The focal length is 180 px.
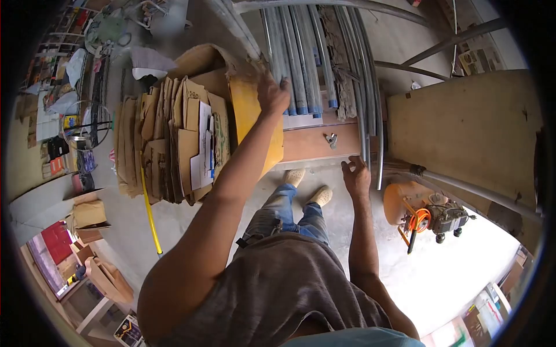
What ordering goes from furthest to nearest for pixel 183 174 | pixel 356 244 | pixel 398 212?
pixel 398 212 → pixel 356 244 → pixel 183 174

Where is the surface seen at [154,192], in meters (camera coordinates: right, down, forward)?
(-0.372, 0.062, 0.443)

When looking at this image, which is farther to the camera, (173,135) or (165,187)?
(165,187)

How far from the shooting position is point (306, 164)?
1184 mm

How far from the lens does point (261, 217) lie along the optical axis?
680mm

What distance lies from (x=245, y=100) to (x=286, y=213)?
50.8 cm

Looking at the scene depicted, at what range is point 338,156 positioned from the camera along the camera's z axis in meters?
1.124

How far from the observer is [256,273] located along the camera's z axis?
23.6 centimetres

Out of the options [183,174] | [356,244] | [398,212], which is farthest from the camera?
[398,212]

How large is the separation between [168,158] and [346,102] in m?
0.616

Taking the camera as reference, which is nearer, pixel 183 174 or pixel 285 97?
pixel 183 174

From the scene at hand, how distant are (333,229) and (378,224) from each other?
434 millimetres

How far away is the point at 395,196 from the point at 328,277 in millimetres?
1054

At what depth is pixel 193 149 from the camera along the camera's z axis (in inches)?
16.54

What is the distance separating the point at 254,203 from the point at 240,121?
0.924 meters

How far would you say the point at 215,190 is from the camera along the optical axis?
1.074 feet

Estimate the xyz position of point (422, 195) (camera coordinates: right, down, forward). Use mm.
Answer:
(991, 154, 907)

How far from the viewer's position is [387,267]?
1505mm

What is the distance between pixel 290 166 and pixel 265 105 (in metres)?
0.798

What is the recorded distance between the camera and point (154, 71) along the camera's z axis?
1.313ft

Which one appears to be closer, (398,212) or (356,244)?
(356,244)

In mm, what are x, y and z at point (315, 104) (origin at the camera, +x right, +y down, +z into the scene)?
(119, -214, 524)

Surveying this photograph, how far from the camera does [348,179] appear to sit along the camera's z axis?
48.8cm
